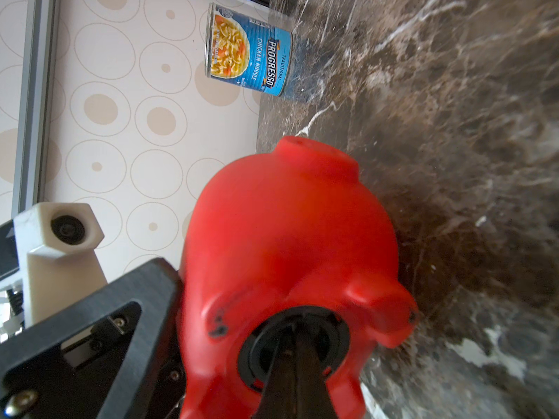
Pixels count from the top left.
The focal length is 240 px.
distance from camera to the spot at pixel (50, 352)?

9.3 cm.

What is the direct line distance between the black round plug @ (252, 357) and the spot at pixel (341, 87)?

18.5 cm.

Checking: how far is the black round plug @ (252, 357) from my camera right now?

8.1 cm.

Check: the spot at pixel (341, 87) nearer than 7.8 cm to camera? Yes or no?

No.

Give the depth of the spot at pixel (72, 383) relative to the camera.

9.7 cm.

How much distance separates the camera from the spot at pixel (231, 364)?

8.2 cm.

